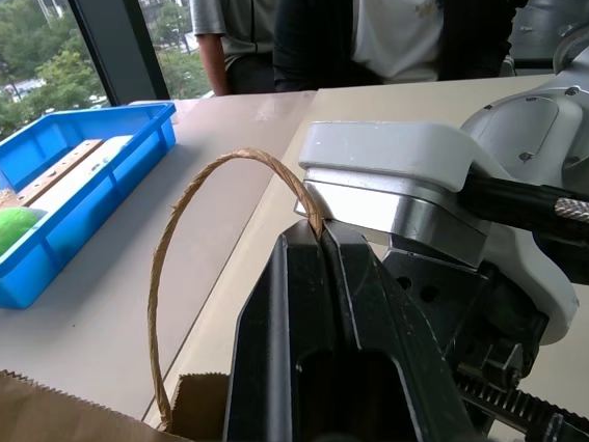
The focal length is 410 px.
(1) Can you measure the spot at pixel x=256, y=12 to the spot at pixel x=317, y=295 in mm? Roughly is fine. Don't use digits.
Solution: One thousand one hundred thirty-four millimetres
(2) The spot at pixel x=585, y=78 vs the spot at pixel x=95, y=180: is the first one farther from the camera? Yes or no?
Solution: No
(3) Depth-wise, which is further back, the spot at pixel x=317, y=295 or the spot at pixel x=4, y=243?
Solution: The spot at pixel x=4, y=243
